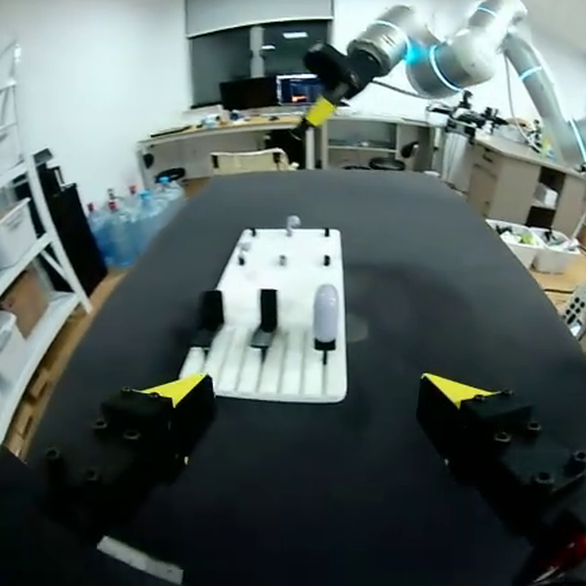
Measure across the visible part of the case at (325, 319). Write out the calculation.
True size ≈ 6.0 cm
Opposite edges: (324, 351), (327, 283)
Size in pixels = √((327 − 324)² + (351 − 283)²) = 68 px
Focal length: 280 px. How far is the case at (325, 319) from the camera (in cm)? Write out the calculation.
Distance from the camera = focal length × true size ÷ size in pixels = 280 × 6.0 ÷ 68 = 24.7 cm
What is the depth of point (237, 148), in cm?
266.7
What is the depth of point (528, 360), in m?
0.246
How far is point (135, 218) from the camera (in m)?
1.516
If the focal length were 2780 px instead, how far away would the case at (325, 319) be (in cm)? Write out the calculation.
Distance from the camera = focal length × true size ÷ size in pixels = 2780 × 6.0 ÷ 68 = 245.3 cm
